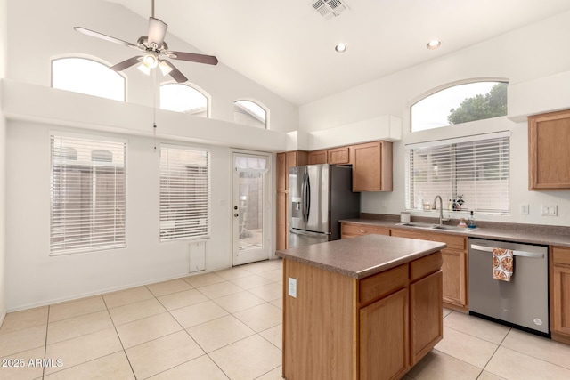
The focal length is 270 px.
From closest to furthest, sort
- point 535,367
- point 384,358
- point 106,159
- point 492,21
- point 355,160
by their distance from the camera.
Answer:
point 384,358
point 535,367
point 492,21
point 106,159
point 355,160

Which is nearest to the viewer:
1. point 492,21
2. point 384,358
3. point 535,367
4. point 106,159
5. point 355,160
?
point 384,358

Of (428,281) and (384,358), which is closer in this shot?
(384,358)

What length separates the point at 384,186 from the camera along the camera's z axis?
4.43m

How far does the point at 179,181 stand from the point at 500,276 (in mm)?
4544

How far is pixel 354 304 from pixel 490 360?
1.73 meters

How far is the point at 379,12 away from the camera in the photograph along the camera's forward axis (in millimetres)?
3371

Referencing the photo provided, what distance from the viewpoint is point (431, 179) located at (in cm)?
421

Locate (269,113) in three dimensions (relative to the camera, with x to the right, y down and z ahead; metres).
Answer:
(-0.33, -1.63, 5.77)

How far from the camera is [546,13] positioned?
3.12m

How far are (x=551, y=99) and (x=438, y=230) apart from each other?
1772 millimetres

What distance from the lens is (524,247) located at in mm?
2756

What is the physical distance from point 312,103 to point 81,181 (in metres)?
4.46

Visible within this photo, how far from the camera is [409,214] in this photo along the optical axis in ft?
14.0

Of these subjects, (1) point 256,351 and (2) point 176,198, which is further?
(2) point 176,198

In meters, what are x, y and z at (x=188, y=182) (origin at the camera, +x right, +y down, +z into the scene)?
(-1.68, -0.12, 4.70)

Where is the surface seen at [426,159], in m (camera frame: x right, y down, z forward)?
(2.23, -0.48, 4.28)

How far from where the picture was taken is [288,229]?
557cm

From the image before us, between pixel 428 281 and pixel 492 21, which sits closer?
pixel 428 281

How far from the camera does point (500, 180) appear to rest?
3.56 metres

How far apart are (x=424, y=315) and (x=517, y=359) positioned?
1007mm

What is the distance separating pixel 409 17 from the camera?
336cm

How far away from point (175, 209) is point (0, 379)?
2.74 m
